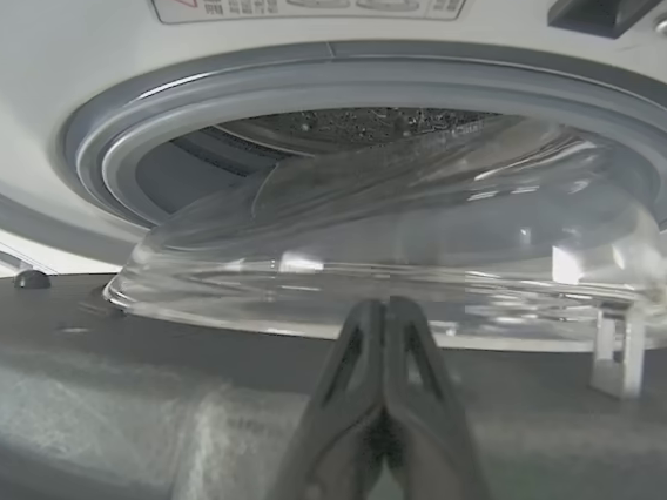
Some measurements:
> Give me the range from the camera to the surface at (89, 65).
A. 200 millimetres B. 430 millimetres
A.
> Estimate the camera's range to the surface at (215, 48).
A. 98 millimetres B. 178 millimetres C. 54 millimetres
B.
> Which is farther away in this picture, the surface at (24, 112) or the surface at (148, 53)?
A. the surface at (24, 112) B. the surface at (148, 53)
A.
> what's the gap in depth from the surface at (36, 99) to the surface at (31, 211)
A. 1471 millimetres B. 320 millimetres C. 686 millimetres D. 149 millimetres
D.
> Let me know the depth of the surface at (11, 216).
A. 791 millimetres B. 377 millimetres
B.
